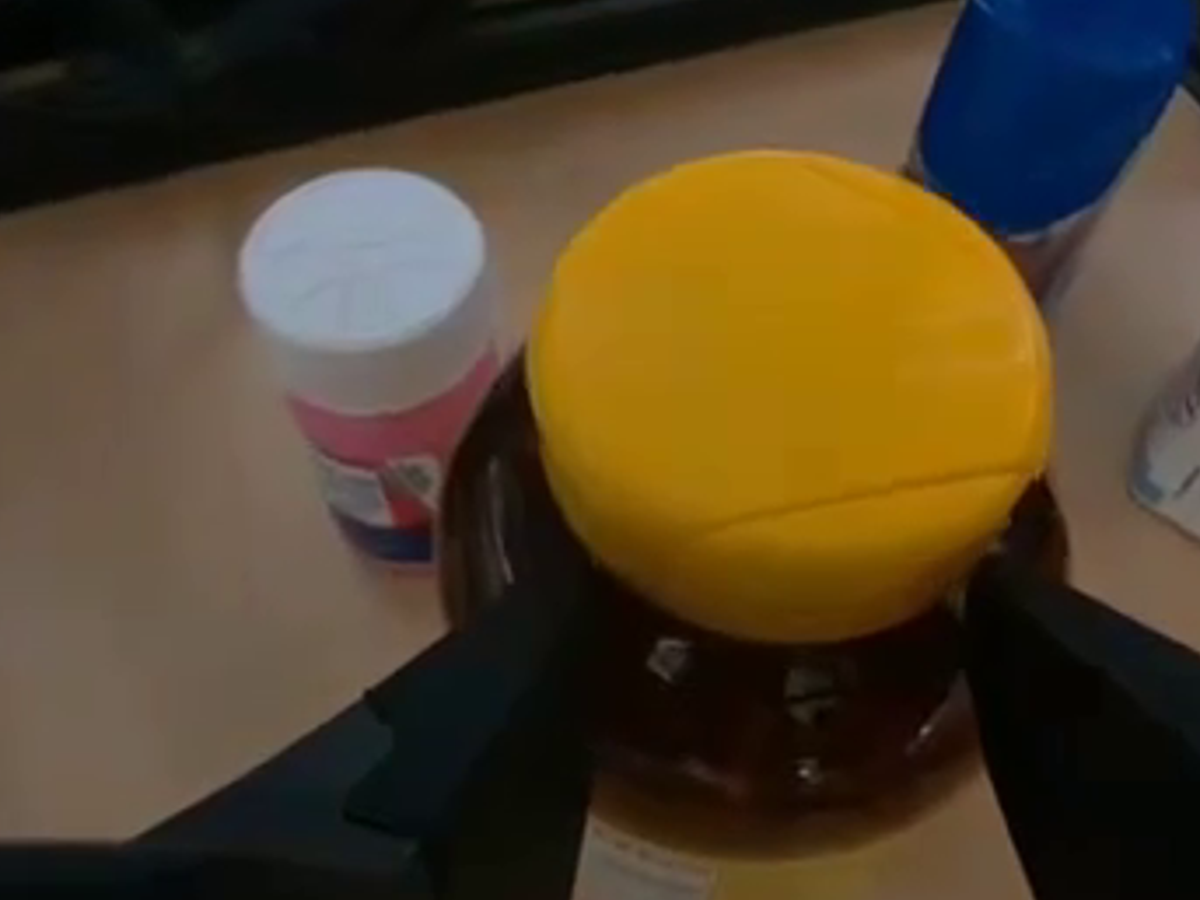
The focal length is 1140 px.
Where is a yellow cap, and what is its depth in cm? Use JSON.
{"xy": [785, 362], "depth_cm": 8.5}
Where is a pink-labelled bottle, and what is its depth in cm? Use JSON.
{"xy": [365, 278], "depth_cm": 15.2}
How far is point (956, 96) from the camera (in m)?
0.201
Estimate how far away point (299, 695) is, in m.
0.195
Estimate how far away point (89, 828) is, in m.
0.182
